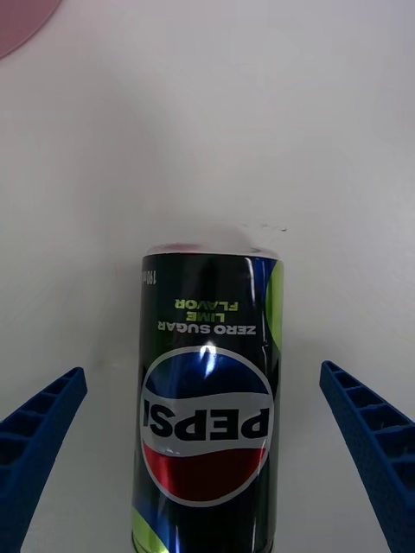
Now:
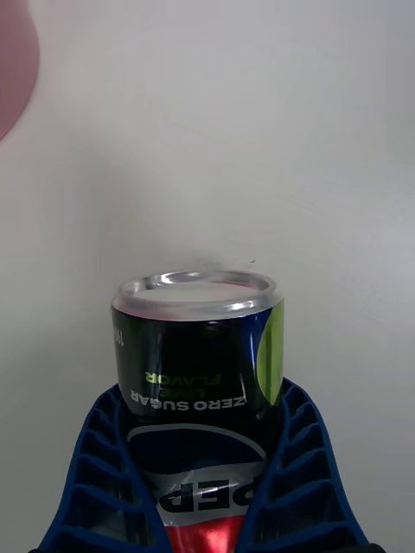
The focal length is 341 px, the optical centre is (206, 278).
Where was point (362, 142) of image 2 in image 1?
out of view
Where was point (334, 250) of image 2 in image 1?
[379, 227]
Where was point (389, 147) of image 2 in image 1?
out of view
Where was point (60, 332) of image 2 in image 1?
[71, 270]
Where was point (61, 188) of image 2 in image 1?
[90, 111]
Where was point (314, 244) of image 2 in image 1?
[359, 218]
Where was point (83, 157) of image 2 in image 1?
[118, 78]
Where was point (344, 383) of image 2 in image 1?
[363, 370]
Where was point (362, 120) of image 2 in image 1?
out of view
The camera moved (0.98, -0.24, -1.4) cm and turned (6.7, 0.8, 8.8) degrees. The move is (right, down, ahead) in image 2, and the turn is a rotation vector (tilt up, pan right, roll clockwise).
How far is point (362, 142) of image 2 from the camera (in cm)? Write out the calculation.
Match in image 1: out of view, so can't triangulate
Estimated depth: about 19.3 cm
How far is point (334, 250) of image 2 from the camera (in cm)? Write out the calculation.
Match in image 1: (379, 227)
Lens distortion: small
Without the rotation = (379, 227) rotated by (-6.7, -0.8, -8.8) degrees = (364, 242)
Parallax in x = 364 - 334 = 30 px
Pixels from centre = 364 - 206 = 158 px
Depth = (focal length * move right - pixels from centre * move ahead) / parallax = (341 * 0.98 - 158 * (-1.4)) / 30 = (334.18 - (-221.2)) / 30 = 555.38 / 30 = 18.5 cm
